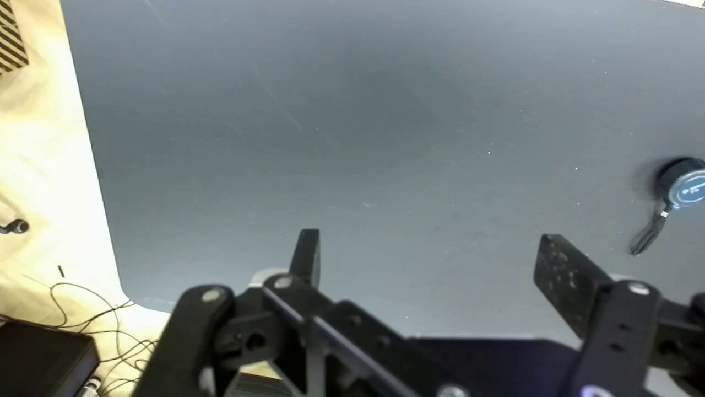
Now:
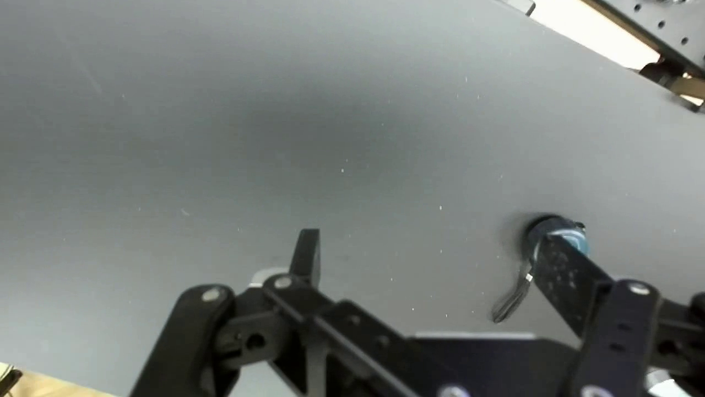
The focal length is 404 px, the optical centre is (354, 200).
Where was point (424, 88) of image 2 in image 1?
[555, 76]
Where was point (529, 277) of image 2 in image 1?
[664, 213]
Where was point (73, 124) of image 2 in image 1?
[282, 155]
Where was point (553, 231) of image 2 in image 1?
[686, 174]
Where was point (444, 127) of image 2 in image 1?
[575, 103]
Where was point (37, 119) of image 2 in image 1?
[257, 156]
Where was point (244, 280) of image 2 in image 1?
[413, 248]
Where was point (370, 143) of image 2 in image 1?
[510, 128]
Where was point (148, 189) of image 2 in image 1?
[337, 192]
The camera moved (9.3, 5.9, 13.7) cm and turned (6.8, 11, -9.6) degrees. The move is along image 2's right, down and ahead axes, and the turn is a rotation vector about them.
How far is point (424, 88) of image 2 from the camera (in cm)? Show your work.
In image 1: (555, 76)
Lens distortion: small
Corrected for the turn = (555, 76) rotated by (-6.8, -11, 9.6) degrees = (474, 159)
Disparity in y = 159 − 88 = 71 px
Pixels from centre = 159 − 200 = -41 px
Depth = (focal length × move down − pixels from centre × move ahead) ÷ disparity = (404 × 5.9 − (-41) × 13.7) ÷ 71 = (2383.6 − (-561.7)) ÷ 71 = 2945.3 ÷ 71 = 41.5 cm
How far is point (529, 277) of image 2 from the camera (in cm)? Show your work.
In image 1: (664, 213)
Lens distortion: small
Corrected for the turn = (664, 213) rotated by (-6.8, -11, 9.6) degrees = (550, 298)
Disparity in x = 550 − 529 = 21 px
Pixels from centre = 550 − 354 = 196 px
Depth = (focal length × move right − pixels from centre × move ahead) ÷ disparity = (404 × 9.3 − 196 × 13.7) ÷ 21 = (3757.2 − 2685.2) ÷ 21 = 1072 ÷ 21 = 51.0 cm
